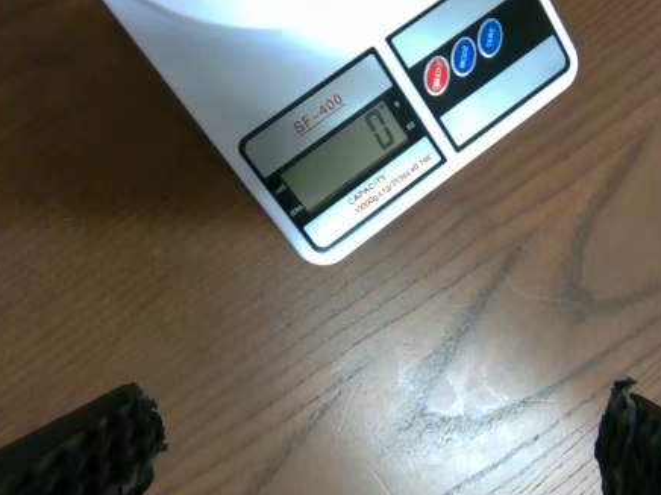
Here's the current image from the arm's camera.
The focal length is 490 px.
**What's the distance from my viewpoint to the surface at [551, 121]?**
Seen from the camera, the surface at [551, 121] lies at a depth of 8.8 inches.

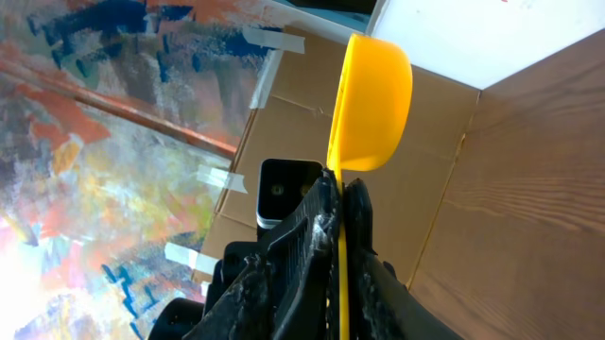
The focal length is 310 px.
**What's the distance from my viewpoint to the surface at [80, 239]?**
Seen from the camera, the surface at [80, 239] lies at a depth of 35.6 inches.

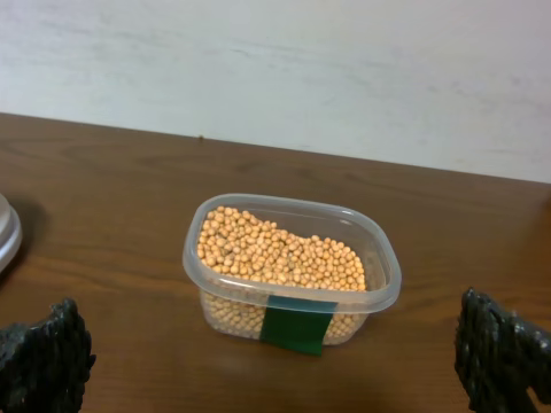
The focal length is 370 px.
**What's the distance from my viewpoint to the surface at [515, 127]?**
Seen from the camera, the surface at [515, 127] lies at a depth of 24.5 inches.

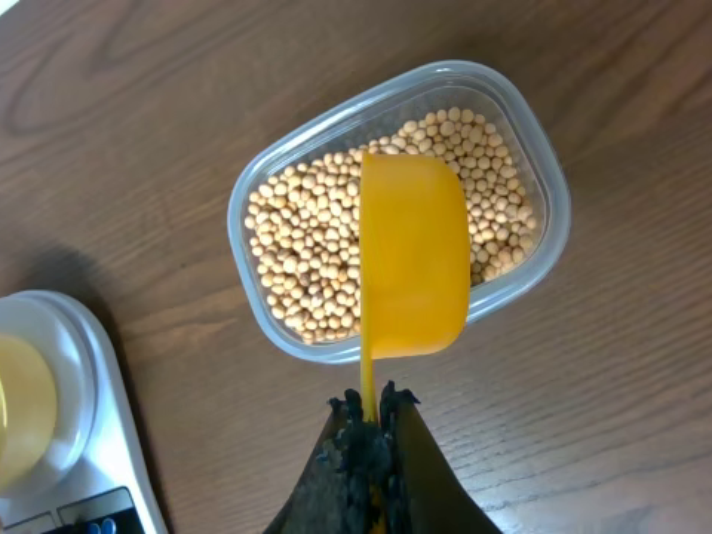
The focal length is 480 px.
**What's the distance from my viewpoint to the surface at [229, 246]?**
Seen from the camera, the surface at [229, 246] lies at a depth of 13.2 inches.

